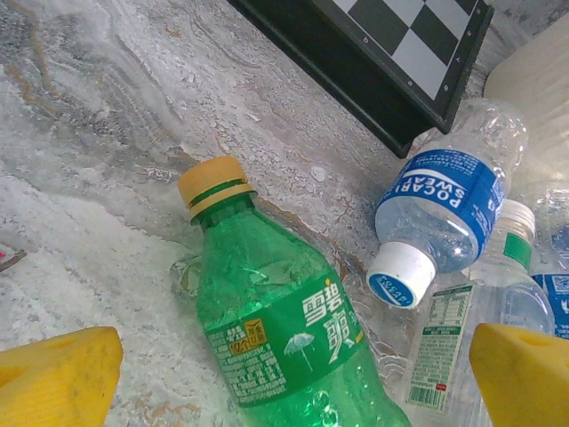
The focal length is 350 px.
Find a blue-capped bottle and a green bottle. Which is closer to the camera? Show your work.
Blue-capped bottle: at (437, 213), depth ~ 18.0 cm
Green bottle: at (285, 335), depth ~ 12.2 cm
Comparison: 12.2 < 18.0
Answer: green bottle
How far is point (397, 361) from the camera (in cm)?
20.9
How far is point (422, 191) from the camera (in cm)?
18.6
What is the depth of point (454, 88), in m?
0.248
